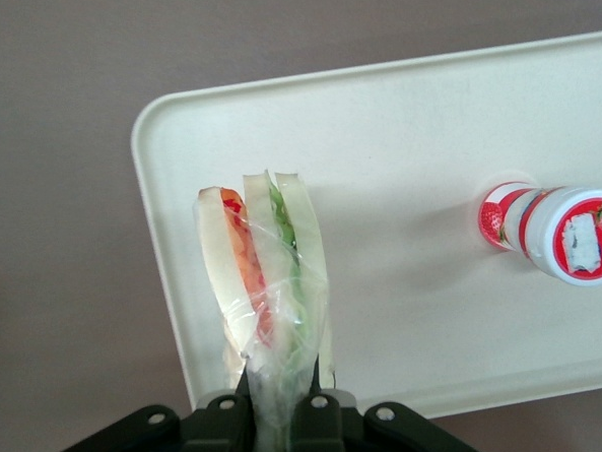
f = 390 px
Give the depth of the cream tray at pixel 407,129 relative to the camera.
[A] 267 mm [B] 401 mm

[A] 267 mm

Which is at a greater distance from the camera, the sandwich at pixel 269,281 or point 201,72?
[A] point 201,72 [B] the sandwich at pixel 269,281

[A] point 201,72

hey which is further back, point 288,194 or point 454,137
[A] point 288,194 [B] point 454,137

[B] point 454,137

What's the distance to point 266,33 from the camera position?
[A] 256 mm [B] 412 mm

[A] 256 mm

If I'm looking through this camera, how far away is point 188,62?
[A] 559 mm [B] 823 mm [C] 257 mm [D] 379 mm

[C] 257 mm

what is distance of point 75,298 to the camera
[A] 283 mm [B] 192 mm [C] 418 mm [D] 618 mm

[A] 283 mm

